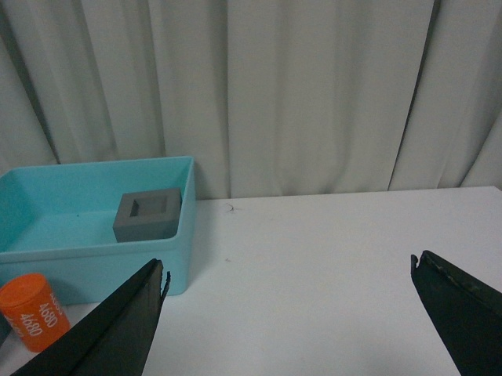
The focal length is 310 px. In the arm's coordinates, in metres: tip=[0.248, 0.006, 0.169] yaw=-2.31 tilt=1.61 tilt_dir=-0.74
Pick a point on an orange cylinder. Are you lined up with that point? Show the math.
Orange cylinder: at (31, 312)
Going straight down, the gripper lands: below the image
Error right in the image ≈ -0.245 m
Error up in the image ≈ 0.149 m
Image right, in the arm's axes = (cos(yaw), sin(yaw)) = (cos(-2.31), sin(-2.31)) = (-0.674, -0.739)
Image up, in the arm's axes = (-sin(yaw), cos(yaw)) = (0.739, -0.674)
Move = error right × image right + error up × image up = -0.245 × (-0.674, -0.739) + 0.149 × (0.739, -0.674) = (0.275, 0.081) m
Goal = tip + move = (0.248, 0.006) + (0.275, 0.081) = (0.523, 0.087) m
Distance to move = √(0.275² + 0.081²) = 0.287 m
Lined up (within 0.02 m)? 0.287 ≥ 0.02, so no
